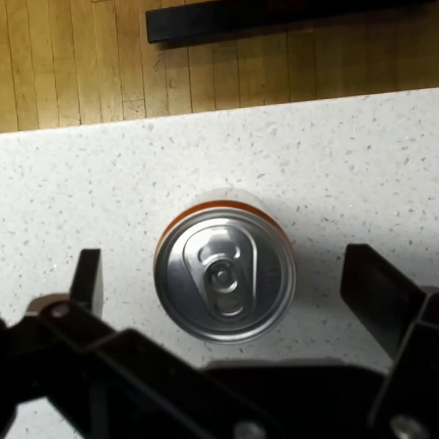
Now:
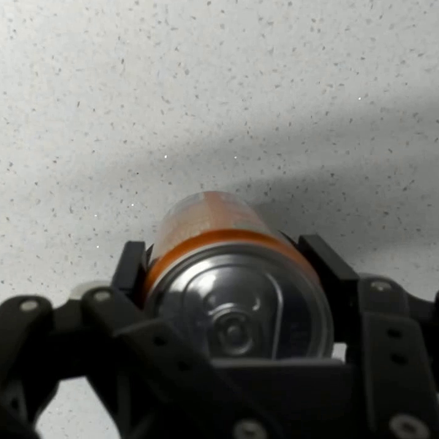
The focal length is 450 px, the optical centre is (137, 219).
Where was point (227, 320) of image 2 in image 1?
moved
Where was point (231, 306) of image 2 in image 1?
moved
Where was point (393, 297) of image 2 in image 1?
on the gripper
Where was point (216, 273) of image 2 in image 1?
moved
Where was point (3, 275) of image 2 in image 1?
out of view
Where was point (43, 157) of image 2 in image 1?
hidden
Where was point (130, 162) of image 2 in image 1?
hidden
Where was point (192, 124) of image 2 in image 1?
hidden
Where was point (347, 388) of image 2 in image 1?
on the gripper
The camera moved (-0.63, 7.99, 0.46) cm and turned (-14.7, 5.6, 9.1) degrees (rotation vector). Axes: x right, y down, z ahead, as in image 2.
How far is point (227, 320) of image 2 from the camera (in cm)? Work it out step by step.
Match in image 1: it moved, so can't triangulate
Depth ≈ 12.7 cm
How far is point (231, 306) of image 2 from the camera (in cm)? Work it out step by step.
Match in image 1: it moved, so can't triangulate
Depth ≈ 12.7 cm
